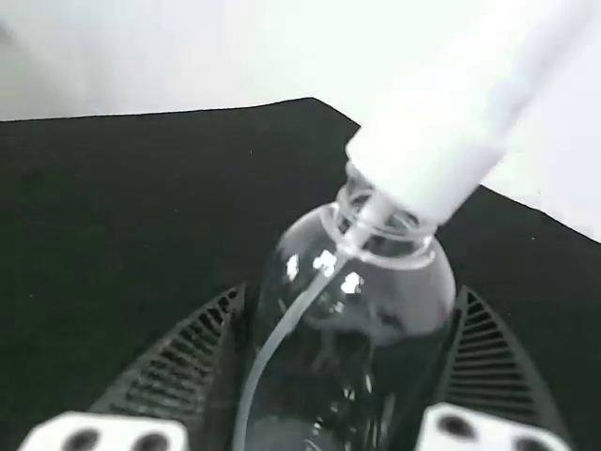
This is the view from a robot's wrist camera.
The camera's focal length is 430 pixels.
The photo places the point at x=130, y=224 at a depth of 22.5 cm.
The estimated depth of the point at x=98, y=129 from the camera is 31.1 cm.
Judging by eye, the point at x=528, y=384 is 8.6 cm from the camera.
